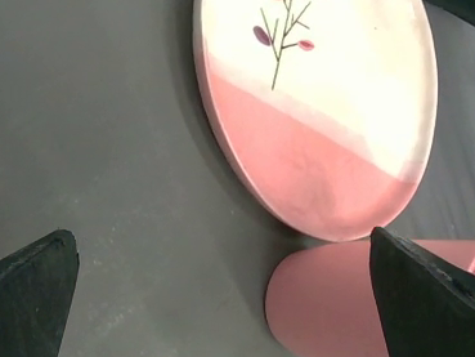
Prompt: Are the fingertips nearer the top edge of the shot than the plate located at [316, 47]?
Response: No

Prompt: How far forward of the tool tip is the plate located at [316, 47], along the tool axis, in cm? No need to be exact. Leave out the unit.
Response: 16

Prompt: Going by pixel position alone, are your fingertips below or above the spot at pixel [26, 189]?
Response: Below

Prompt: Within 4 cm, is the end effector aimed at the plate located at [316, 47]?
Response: No

